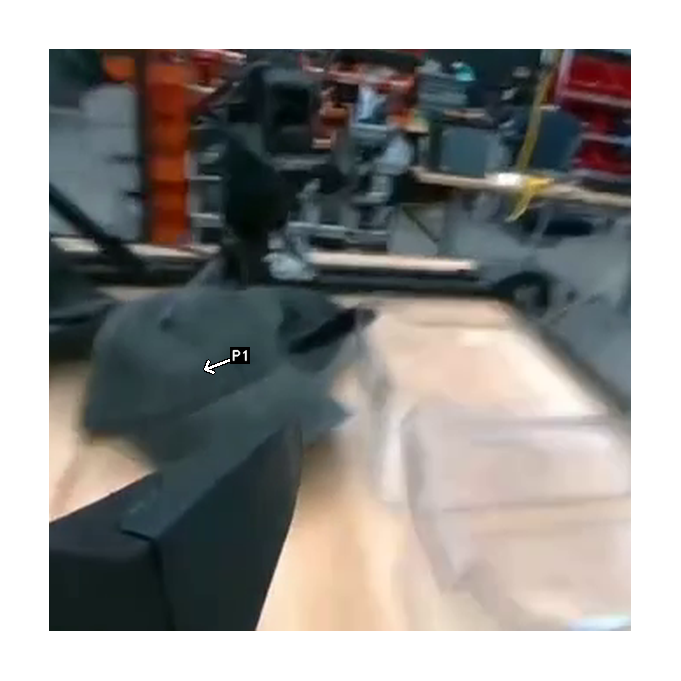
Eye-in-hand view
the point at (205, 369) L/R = left
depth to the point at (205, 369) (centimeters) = 43
